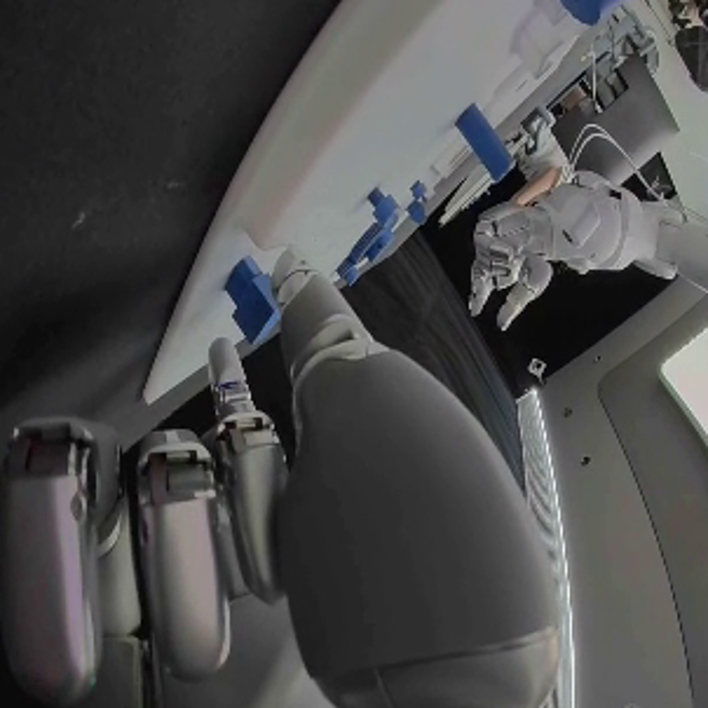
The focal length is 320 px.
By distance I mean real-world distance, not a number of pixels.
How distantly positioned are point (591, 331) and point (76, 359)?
13.060ft

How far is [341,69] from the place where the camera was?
0.255 ft

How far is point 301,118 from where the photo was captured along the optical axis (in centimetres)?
8.6

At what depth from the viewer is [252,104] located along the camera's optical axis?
7.9 cm

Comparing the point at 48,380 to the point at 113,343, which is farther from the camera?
the point at 113,343

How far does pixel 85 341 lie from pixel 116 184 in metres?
0.05

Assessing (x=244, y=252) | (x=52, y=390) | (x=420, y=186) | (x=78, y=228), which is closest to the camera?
(x=78, y=228)

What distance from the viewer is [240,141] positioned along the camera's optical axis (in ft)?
0.29

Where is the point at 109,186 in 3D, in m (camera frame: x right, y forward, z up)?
(-0.056, 0.058, 0.034)

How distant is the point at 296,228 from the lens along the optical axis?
0.410 feet

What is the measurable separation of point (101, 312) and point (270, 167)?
0.225 feet

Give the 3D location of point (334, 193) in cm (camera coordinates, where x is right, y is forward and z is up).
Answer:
(-0.7, 12.9, 5.4)

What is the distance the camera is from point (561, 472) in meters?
2.16

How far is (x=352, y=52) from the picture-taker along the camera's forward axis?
2.94 inches

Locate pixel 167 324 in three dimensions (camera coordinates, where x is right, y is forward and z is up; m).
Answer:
(-0.087, 0.132, 0.013)

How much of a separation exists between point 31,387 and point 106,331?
3.2cm

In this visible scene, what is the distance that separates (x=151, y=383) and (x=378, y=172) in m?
0.15

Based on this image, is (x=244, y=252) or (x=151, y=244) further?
(x=244, y=252)

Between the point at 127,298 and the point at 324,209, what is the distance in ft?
0.28

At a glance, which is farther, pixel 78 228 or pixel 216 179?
pixel 216 179

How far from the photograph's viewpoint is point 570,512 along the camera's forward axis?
5.948 ft

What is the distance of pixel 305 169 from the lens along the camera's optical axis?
0.309ft

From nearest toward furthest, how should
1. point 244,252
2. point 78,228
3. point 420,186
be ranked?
point 78,228, point 244,252, point 420,186
